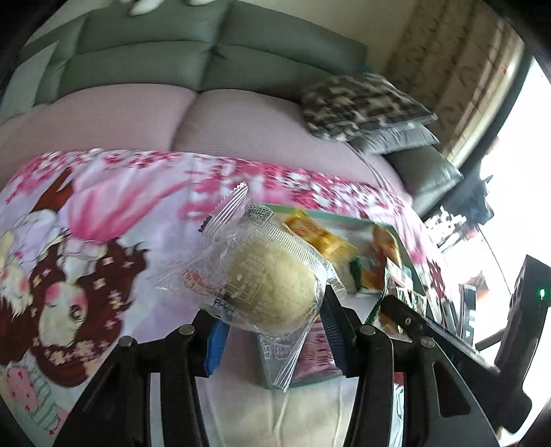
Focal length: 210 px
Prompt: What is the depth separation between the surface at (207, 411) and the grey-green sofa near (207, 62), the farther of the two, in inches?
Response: 19.5in.

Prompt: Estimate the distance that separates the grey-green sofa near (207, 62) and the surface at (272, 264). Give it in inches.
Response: 38.3in.

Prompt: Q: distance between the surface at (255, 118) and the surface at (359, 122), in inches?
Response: 11.9in.

